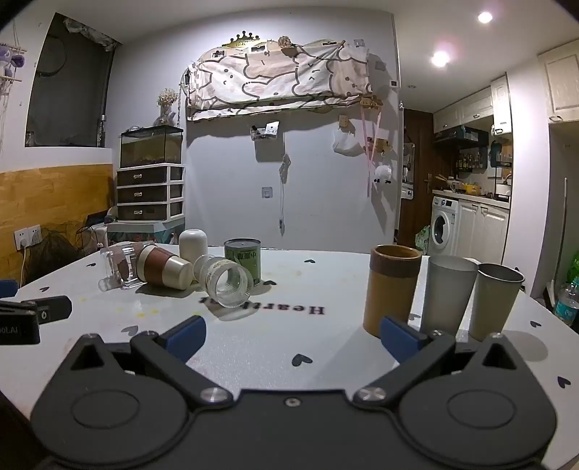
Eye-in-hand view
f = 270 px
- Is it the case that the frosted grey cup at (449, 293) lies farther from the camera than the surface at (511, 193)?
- No.
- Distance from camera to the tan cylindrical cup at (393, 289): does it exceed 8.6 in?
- Yes.
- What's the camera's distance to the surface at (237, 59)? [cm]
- I'd say 109.6 cm.
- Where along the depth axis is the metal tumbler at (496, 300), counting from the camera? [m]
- About 0.280 m.
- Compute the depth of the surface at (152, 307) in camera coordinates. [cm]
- Maybe 39.7 cm.
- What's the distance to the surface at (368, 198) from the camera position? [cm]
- Roughly 124.7 cm from the viewpoint.
